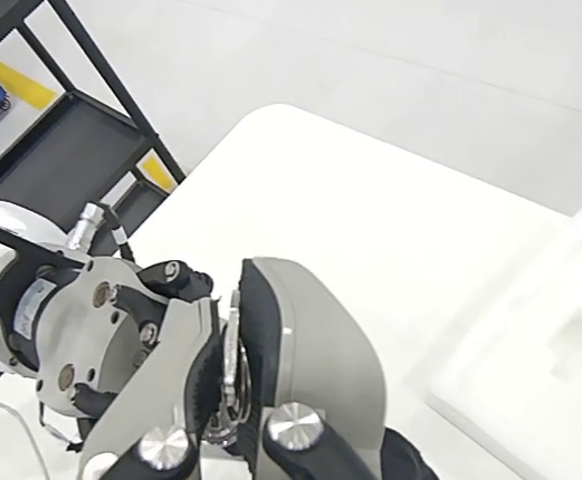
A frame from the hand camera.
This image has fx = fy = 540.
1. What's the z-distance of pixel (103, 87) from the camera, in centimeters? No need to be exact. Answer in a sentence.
Measured from the camera, pixel (103, 87) is 199 cm away.
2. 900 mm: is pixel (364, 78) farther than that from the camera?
yes
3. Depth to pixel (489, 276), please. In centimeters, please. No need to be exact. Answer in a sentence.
In camera coordinates, pixel (489, 276) has a depth of 49 cm.
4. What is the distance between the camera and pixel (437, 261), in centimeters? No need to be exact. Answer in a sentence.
The estimated depth of pixel (437, 261) from the camera is 51 cm.
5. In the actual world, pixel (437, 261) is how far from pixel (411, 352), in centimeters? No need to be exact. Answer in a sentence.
The distance of pixel (437, 261) from pixel (411, 352) is about 9 cm.
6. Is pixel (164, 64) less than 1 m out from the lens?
no
